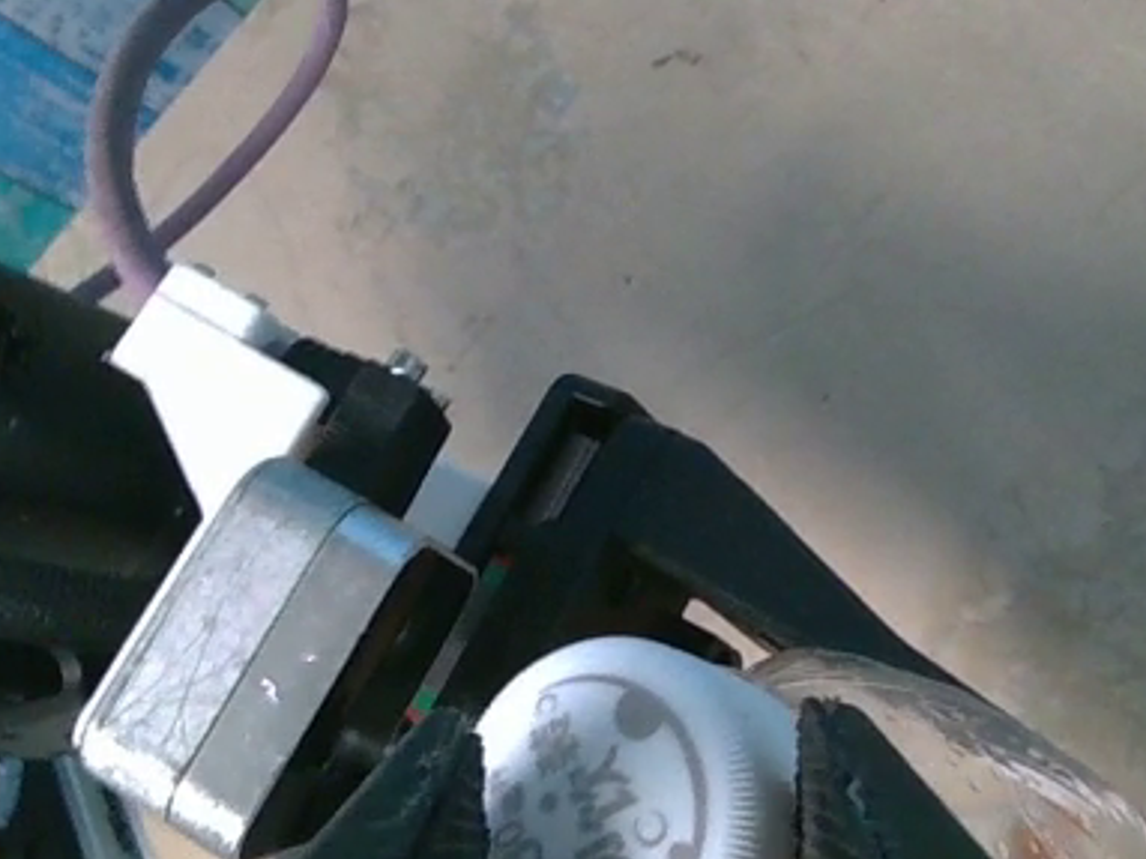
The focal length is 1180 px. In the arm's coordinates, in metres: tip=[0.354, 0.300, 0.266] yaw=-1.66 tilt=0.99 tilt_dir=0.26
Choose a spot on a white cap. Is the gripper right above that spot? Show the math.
White cap: pixel (638, 761)
Where the gripper would land: (641, 767)
Error right in the image ≈ 0.001 m
Error up in the image ≈ 0.001 m
Image right, in the arm's axes = (cos(yaw), sin(yaw)) = (cos(-1.66), sin(-1.66)) = (-0.089, -0.996)
Image up, in the arm's axes = (-sin(yaw), cos(yaw)) = (0.996, -0.089)
Move = error right × image right + error up × image up = 0.001 × (-0.089, -0.996) + 0.001 × (0.996, -0.089) = (0.001, -0.001) m
Target = tip + move = (0.354, 0.300) + (0.001, -0.001) = (0.355, 0.299) m
Length of the move = √(0.001² + (-0.001)²) = 0.001 m
Lined up (within 0.02 m)? 0.001 < 0.02, so yes
